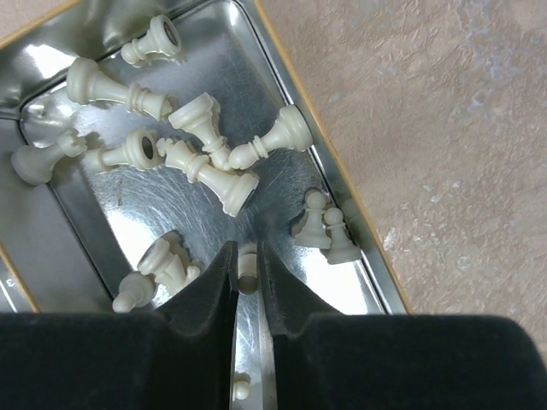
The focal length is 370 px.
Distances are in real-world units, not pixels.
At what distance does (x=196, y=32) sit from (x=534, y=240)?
0.18 metres

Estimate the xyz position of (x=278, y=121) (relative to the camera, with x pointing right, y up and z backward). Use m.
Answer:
(0.002, 0.034, -0.152)

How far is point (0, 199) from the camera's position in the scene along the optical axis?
0.428 ft

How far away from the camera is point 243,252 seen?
168 mm

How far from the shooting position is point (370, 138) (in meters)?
0.17

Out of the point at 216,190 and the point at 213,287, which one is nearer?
the point at 213,287

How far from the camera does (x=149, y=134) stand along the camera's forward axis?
15.8cm

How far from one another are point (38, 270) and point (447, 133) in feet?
0.59

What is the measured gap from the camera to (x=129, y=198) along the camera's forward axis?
167 millimetres

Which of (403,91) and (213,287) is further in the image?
(403,91)

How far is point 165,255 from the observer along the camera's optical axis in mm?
156

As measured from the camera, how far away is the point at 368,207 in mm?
174

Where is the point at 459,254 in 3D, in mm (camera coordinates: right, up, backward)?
(87, -24, -179)

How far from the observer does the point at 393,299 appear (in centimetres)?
16.7

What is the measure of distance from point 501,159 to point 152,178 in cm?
15.8

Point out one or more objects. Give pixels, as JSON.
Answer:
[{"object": "shiny tin", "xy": [333, 184]}]
